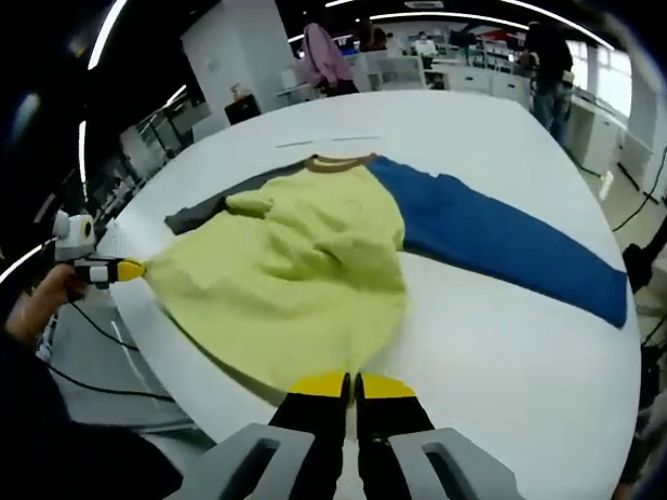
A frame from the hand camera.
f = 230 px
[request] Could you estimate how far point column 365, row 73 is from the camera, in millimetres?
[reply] The depth is 1797 mm.
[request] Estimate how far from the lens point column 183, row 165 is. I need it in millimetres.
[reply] Maybe 992 mm.
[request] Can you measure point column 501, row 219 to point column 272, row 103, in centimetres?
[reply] My estimate is 310.0 cm.
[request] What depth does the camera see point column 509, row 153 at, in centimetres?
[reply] The depth is 31.5 cm.
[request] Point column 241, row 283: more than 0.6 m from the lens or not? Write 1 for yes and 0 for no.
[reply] 0
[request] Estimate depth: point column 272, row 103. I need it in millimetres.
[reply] Looks like 2469 mm.
